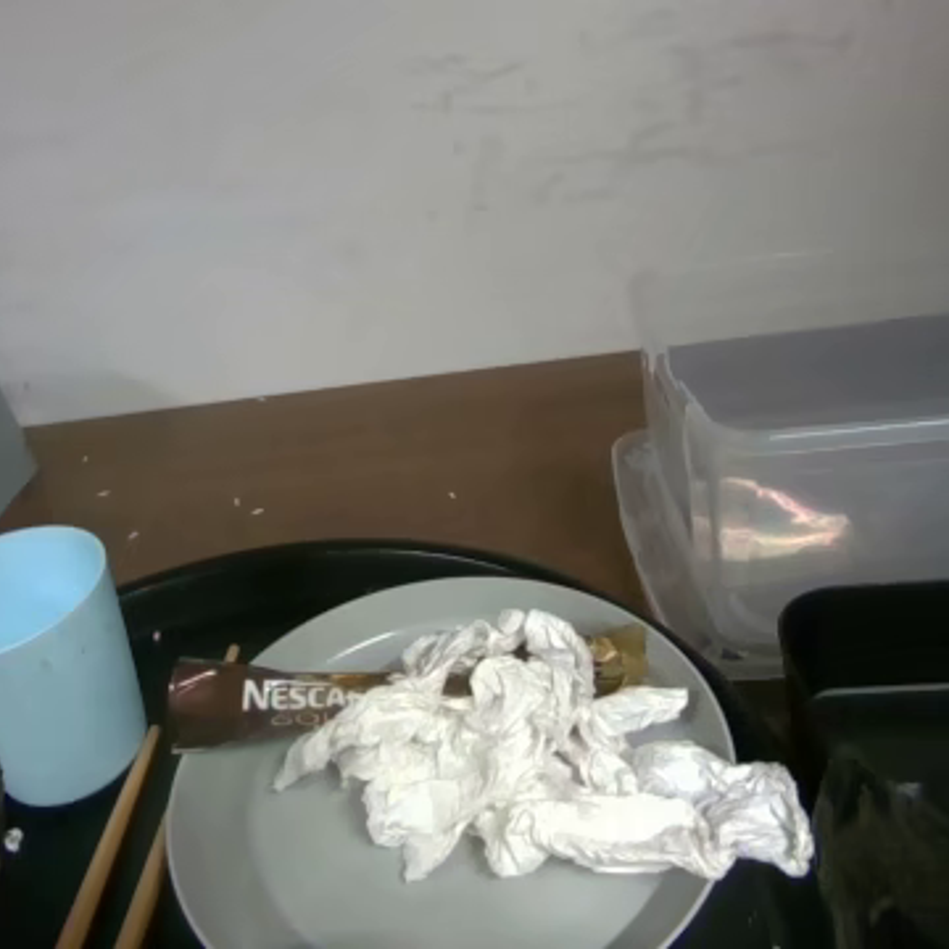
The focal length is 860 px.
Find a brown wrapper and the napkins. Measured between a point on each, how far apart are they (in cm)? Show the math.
Brown wrapper: at (280, 697), depth ≈ 29.5 cm
Napkins: at (544, 752), depth ≈ 27.0 cm
Gap across the image ≈ 8.8 cm
Depth gap = 29.5 - 27.0 = 2.5 cm
Distance = √(gap across the image² + depth gap²) = √(8.8² + 2.5²) = 9.1 cm
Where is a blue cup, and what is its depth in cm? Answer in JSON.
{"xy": [22, 655], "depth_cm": 27.6}
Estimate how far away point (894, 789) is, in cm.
8.1
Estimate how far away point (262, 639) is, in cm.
38.8
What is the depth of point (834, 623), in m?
0.300
